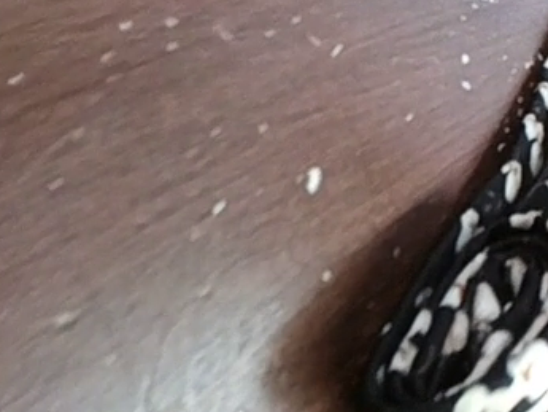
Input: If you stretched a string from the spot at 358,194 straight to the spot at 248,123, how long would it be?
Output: Approximately 3.1 cm
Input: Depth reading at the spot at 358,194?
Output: Approximately 11.6 cm
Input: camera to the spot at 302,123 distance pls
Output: Approximately 11.0 cm
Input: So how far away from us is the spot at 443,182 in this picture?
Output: Approximately 13.7 cm
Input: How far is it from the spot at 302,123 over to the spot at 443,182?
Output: Approximately 4.9 cm
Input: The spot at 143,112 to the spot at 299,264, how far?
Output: Approximately 4.1 cm
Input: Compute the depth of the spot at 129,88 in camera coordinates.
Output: Approximately 8.8 cm
